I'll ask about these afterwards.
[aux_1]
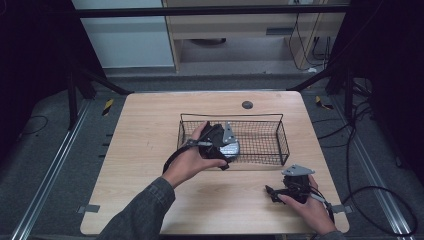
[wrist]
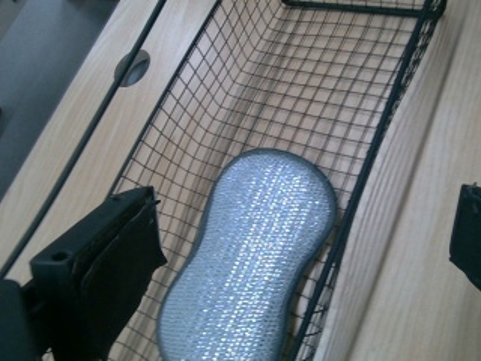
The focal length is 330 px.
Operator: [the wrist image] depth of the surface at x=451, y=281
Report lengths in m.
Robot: Around 0.188 m
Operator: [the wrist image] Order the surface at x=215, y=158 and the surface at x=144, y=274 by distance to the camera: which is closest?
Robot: The surface at x=144, y=274
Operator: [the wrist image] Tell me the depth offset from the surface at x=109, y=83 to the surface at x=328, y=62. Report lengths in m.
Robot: Around -0.111 m
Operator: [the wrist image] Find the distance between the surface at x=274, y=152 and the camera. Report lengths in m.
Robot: Around 0.249 m
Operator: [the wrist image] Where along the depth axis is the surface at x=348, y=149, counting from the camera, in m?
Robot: Around 0.242 m
